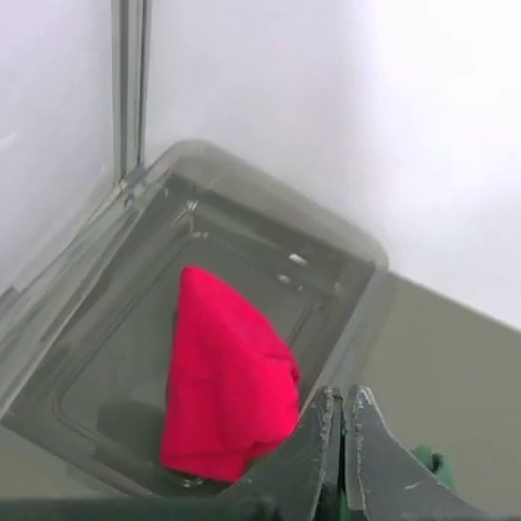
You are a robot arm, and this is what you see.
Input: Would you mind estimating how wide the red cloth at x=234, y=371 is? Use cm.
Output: 14 cm.
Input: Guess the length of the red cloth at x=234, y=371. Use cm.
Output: 20 cm.
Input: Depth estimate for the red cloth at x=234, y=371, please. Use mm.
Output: 576 mm.
